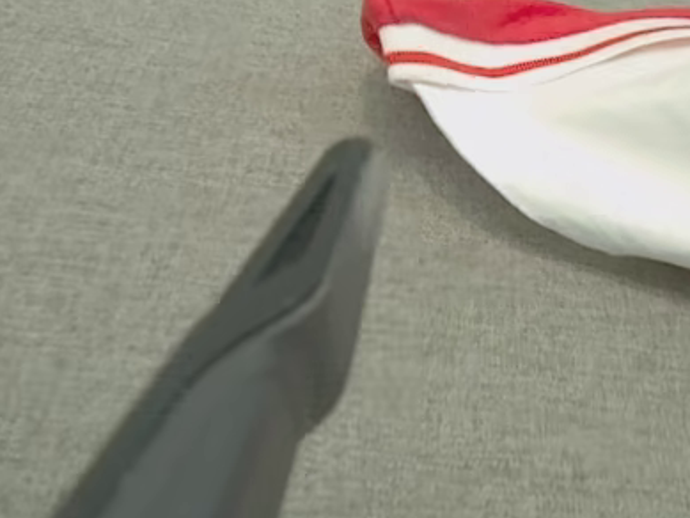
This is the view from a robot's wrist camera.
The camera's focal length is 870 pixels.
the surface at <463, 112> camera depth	21.9 cm
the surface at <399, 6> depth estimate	22.4 cm
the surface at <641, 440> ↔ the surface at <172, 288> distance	11.1 cm
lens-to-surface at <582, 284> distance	21.6 cm
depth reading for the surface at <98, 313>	20.7 cm
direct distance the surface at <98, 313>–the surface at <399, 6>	10.3 cm
